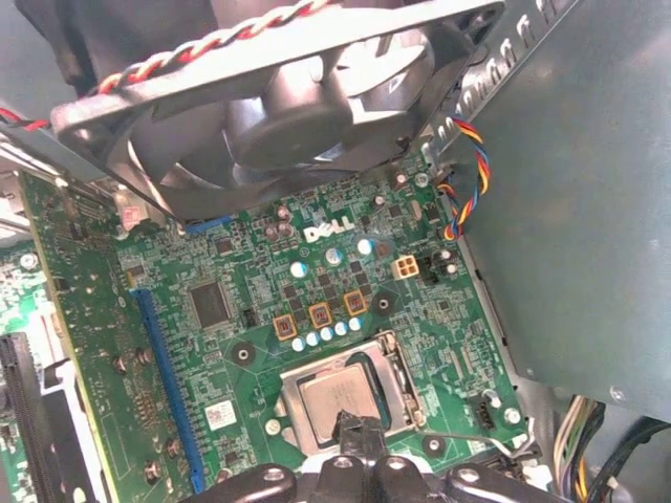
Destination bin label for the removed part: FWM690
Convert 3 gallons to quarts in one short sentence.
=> Three gallons equals 12 quarts.
Quick one: depth of the grey metal wall at <587, 210> (centimetres)? Reply in plain English.
=> I'd estimate 13.8cm.
Estimate depth: the point at <511, 161>. In centimetres, please. Reply in plain English.
=> It's 17.1cm away.
How far would I have to move to get from the point at <423, 321> to the cpu at <338, 393> in a straight line (centimetres)? Reply in plain English.
=> About 5.8cm, straight-line.
Out of the black fan at <284, 116> and the green motherboard at <316, 304>, which is closer in? Reply in plain English.
=> The black fan, it seems.
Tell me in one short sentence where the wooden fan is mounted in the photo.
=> The fan is not wooden but looks like dark plastic, and it is at the top of the photo.
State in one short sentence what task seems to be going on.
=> A gripper seems to be working at the processor socket inside an open desktop computer.
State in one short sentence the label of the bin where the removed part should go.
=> The removed part should go in the bin labelled FWM690.
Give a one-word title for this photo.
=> Computer
